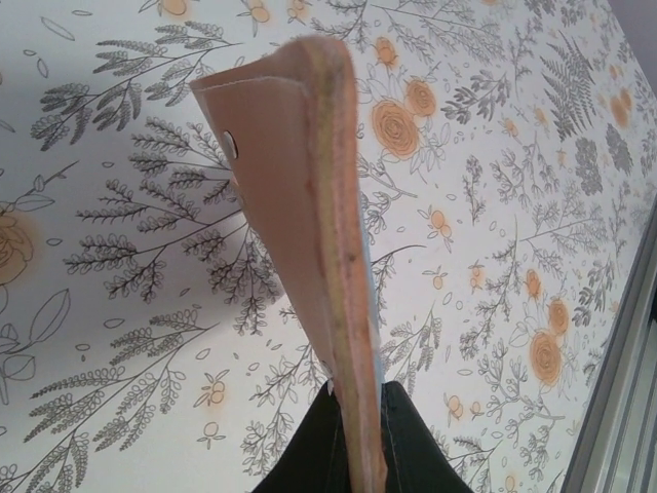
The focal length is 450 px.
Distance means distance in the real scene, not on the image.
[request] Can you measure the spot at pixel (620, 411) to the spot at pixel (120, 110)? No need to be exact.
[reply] 43 cm.
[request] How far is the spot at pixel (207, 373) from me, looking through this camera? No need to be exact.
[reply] 19 cm.
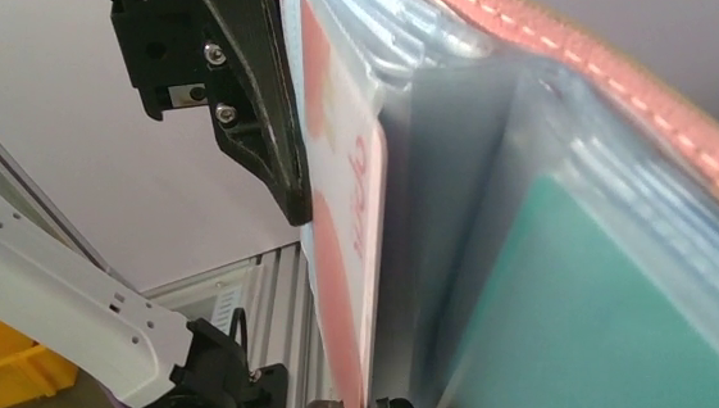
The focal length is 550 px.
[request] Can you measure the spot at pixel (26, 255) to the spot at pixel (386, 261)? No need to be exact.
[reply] 34 cm.
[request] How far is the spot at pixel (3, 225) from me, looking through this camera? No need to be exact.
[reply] 35 cm.
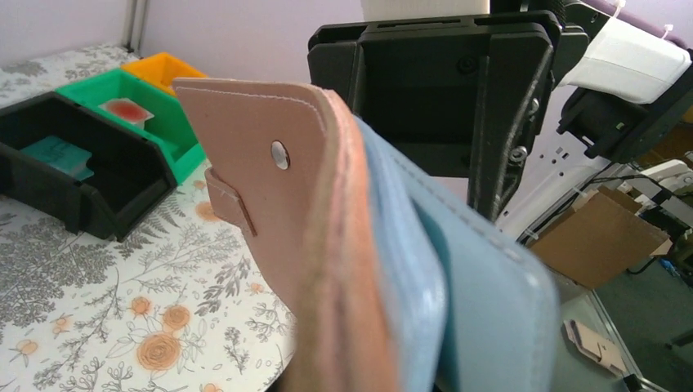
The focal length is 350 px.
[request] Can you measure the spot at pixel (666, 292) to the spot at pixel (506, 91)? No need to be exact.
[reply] 496 cm.
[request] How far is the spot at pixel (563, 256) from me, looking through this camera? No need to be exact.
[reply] 90 cm.
